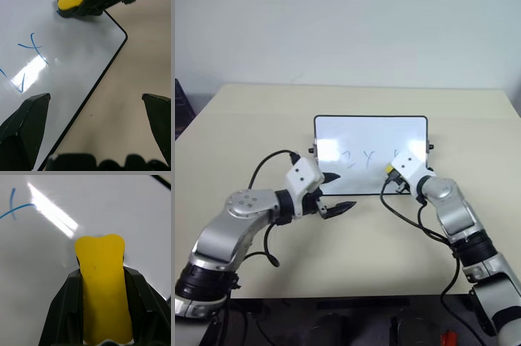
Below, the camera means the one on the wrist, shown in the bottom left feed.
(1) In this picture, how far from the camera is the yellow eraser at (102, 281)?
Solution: 8.4cm.
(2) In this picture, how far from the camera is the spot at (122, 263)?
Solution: 9.0cm.
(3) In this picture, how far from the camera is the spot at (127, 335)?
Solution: 7.5cm.
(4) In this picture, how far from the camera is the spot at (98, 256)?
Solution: 9.2cm.
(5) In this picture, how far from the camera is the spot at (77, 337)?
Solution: 6.7cm.
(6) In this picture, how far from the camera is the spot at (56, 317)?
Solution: 6.1cm.
